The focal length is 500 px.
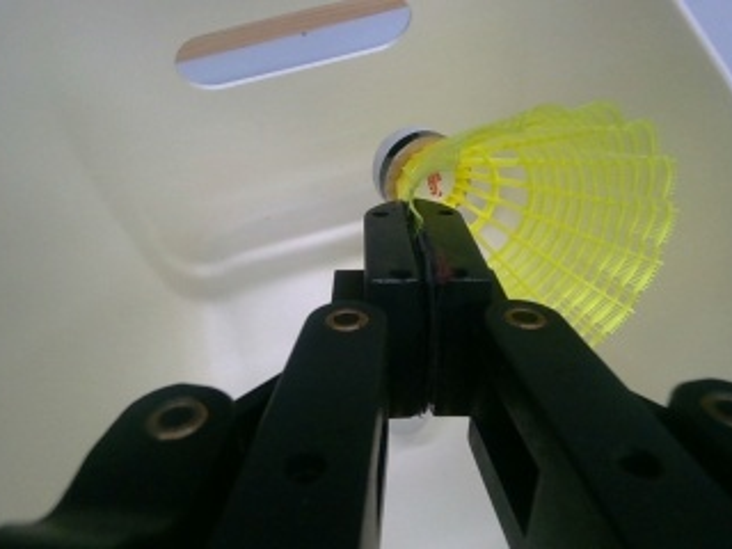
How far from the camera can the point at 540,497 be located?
6.2 cm

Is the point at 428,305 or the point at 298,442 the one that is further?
the point at 428,305

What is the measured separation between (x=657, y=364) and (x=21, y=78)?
0.27m

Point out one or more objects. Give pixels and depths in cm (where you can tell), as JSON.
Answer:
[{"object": "shuttlecock", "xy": [570, 229]}, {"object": "bin", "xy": [69, 229], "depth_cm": 17.1}]

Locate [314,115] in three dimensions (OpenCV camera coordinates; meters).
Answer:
(-0.022, -0.067, 0.210)

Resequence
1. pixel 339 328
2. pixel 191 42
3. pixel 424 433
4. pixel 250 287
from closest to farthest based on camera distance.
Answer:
pixel 339 328 → pixel 191 42 → pixel 424 433 → pixel 250 287

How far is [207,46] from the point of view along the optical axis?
167mm

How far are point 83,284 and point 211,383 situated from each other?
3.09 inches

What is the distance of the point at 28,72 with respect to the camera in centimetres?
14.3

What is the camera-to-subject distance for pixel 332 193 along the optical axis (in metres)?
0.26

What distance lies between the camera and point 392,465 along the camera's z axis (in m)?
0.22

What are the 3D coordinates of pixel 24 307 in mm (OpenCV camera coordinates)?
(-100, 10, 148)

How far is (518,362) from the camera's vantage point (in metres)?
0.07

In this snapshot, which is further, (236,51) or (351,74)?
(351,74)

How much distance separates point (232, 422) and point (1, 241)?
12.0cm

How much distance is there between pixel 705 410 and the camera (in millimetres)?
60

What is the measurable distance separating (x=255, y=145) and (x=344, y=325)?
0.515 ft

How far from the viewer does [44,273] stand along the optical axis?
0.519 ft
